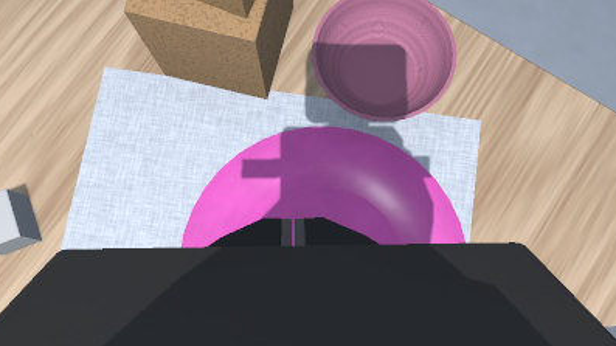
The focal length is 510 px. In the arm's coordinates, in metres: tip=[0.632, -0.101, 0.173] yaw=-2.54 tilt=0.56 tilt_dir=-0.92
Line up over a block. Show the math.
Block: at (3, 222)
Going straight down, the gripper lands at: (303, 275)
Offset right in the image ≈ -0.209 m
Offset up in the image ≈ 0.038 m
Image right, in the arm's axes = (cos(yaw), sin(yaw)) = (cos(-2.54), sin(-2.54)) = (-0.824, -0.566)
Image up, in the arm's axes = (-sin(yaw), cos(yaw)) = (0.566, -0.824)
Move = offset right · image right + offset up · image up = -0.209 · (-0.824, -0.566) + 0.038 · (0.566, -0.824) = (0.194, 0.087) m
New position = tip + move = (0.632, -0.101) + (0.194, 0.087) = (0.826, -0.014) m
Length of the move = √(0.194² + 0.087²) = 0.213 m
Already lined up (within 0.02 m)? 0.213 ≥ 0.02, so no
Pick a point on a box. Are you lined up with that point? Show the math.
Box: at (216, 33)
Going straight down, the gripper lands at: (303, 275)
Offset right in the image ≈ -0.051 m
Offset up in the image ≈ 0.145 m
Image right, in the arm's axes = (cos(yaw), sin(yaw)) = (cos(-2.54), sin(-2.54)) = (-0.824, -0.566)
Image up, in the arm's axes = (-sin(yaw), cos(yaw)) = (0.566, -0.824)
Move = offset right · image right + offset up · image up = -0.051 · (-0.824, -0.566) + 0.145 · (0.566, -0.824) = (0.124, -0.091) m
New position = tip + move = (0.632, -0.101) + (0.124, -0.091) = (0.756, -0.192) m
Length of the move = √(0.124² + (-0.091)²) = 0.154 m
Lined up (within 0.02 m)? 0.154 ≥ 0.02, so no
